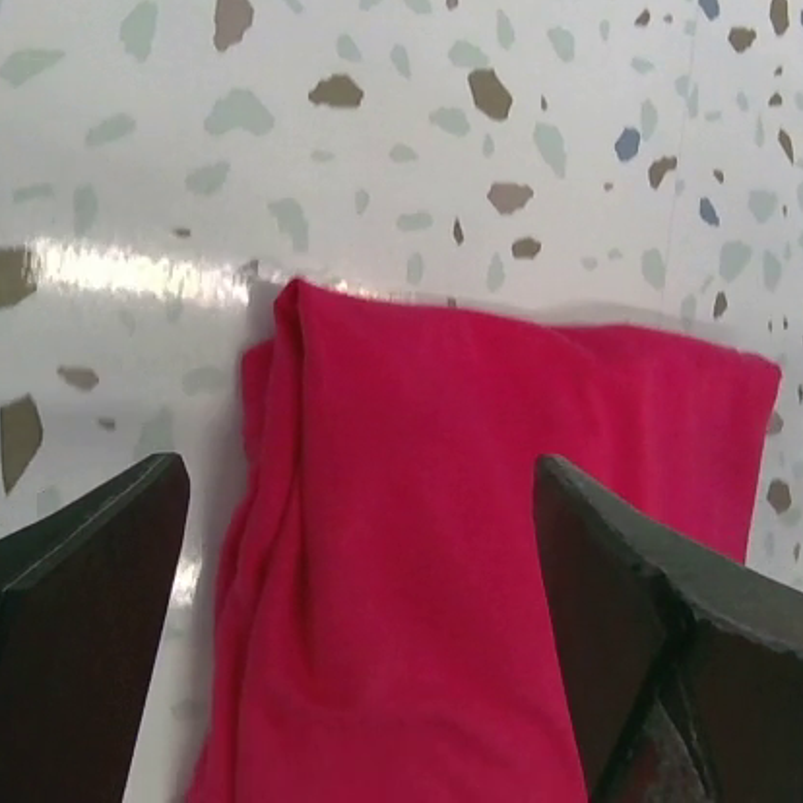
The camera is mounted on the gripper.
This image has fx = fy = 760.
Q1. Give me the depth of the red cloth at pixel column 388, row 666. Give it in inches. Leave out the unit.
A1. 9.2

Q2. Is the red cloth on the gripper's line, within 2 inches? (Y/N)
A2. N

